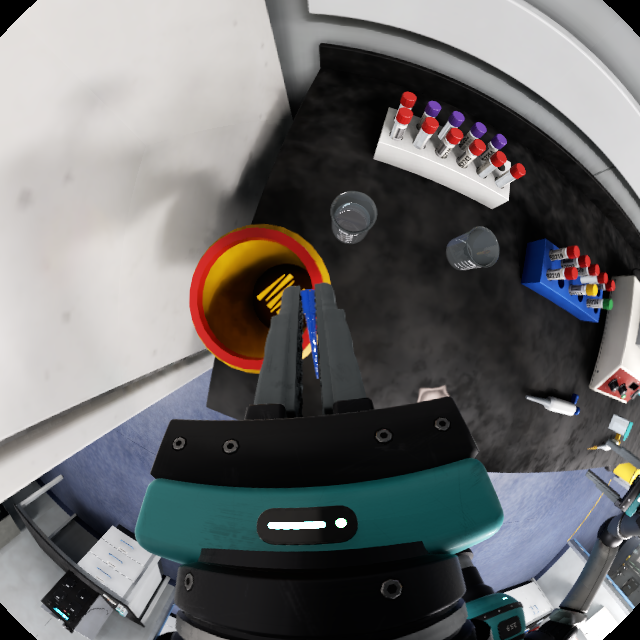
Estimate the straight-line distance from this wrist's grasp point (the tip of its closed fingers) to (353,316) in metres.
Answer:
0.20

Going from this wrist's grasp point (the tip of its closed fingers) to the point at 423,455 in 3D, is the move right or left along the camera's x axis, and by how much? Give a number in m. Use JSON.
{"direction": "right", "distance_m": 0.030}

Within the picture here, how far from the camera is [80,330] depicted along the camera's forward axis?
0.17m

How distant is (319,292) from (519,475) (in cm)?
209.6

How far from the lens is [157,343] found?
31.1cm

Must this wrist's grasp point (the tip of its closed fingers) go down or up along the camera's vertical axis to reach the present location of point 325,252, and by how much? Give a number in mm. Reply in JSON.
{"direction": "up", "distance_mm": 78}

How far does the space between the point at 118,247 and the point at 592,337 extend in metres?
0.82

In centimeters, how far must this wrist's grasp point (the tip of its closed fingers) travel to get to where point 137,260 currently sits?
20.7

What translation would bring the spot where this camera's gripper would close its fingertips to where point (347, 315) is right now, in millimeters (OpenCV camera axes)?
(46, 9, 188)

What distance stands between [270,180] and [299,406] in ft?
1.17

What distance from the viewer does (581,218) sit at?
31.7 centimetres

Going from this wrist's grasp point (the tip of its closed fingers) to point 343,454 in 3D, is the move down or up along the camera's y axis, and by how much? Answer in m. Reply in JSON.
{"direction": "down", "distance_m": 0.046}

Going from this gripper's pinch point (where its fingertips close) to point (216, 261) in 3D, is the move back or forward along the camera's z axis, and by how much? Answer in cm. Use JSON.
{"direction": "forward", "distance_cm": 5.3}

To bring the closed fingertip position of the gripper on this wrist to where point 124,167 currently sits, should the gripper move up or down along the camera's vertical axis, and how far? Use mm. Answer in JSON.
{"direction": "up", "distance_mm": 123}

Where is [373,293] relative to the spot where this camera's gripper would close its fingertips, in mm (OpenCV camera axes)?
(82, -21, 184)

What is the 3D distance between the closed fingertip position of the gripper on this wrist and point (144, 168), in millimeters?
214

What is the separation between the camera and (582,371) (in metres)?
0.34

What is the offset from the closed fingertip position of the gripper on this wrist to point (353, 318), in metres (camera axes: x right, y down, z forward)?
(0.054, 0.014, 0.188)

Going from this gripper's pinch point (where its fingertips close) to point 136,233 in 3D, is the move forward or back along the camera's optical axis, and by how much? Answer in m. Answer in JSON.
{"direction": "forward", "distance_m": 0.043}

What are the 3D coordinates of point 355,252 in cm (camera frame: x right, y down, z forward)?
(4.9, -9.4, 34.8)
